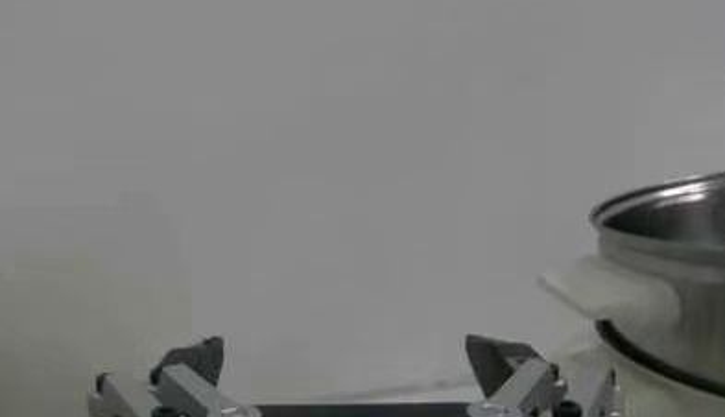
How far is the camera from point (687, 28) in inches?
26.29

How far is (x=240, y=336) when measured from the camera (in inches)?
27.39

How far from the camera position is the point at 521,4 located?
2.160 ft

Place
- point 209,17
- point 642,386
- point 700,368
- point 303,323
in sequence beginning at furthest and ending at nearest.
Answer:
1. point 303,323
2. point 209,17
3. point 642,386
4. point 700,368

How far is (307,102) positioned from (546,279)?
364 millimetres

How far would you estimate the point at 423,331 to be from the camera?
27.66 inches

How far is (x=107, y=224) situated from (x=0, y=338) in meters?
0.20

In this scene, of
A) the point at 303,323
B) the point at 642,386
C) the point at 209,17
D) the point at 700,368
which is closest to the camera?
the point at 700,368

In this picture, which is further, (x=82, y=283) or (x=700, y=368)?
(x=82, y=283)

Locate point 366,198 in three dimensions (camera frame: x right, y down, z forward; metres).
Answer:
(0.002, -0.011, 0.678)

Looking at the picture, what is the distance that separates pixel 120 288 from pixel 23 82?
0.26 metres

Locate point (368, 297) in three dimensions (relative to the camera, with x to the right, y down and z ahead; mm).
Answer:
(4, 101, 694)

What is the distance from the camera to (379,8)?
2.141 feet

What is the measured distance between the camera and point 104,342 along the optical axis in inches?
27.25

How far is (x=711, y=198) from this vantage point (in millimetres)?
488

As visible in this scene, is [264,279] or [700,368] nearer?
[700,368]

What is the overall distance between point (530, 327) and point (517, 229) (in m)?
0.11

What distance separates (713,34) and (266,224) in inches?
20.31

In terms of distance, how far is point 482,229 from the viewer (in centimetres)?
68.9

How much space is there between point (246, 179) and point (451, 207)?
0.23 meters

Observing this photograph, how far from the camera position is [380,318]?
0.70 meters

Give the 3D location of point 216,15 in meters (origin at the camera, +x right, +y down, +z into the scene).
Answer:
(-0.159, -0.208, 0.647)

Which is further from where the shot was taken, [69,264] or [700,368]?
[69,264]
